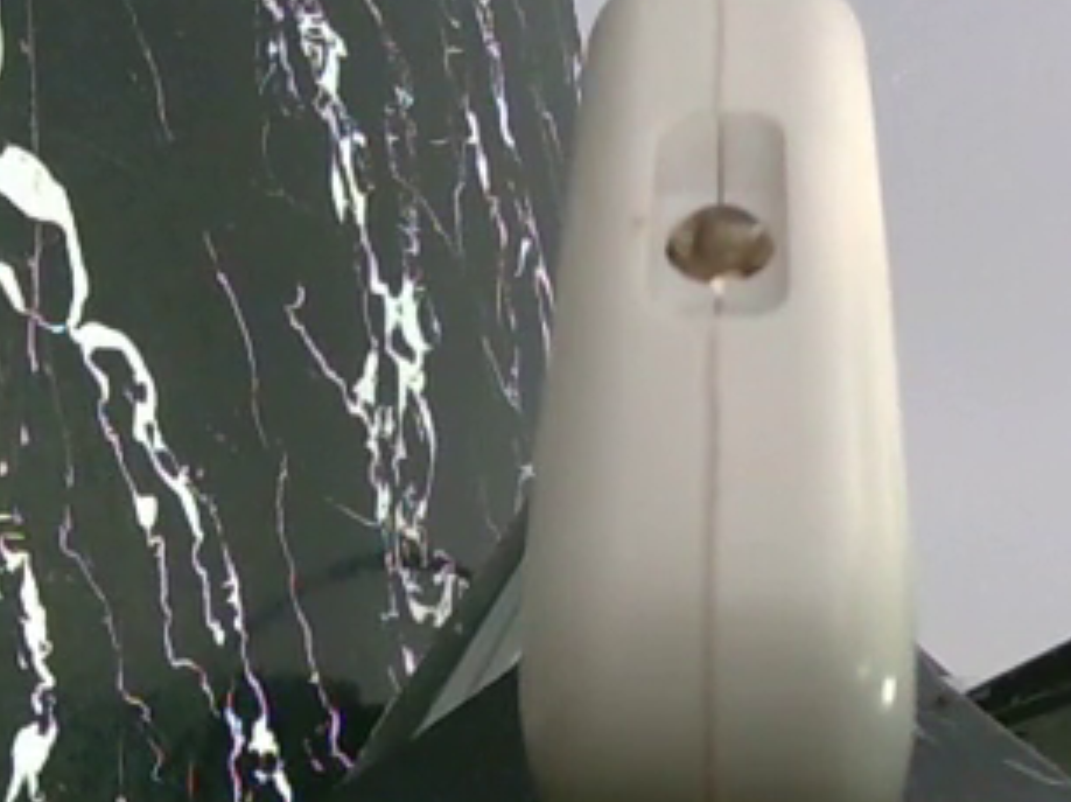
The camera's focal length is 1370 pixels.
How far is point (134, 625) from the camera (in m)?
0.28
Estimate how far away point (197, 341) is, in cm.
30.9
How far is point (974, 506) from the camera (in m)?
0.76
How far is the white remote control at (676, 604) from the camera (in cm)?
6.0
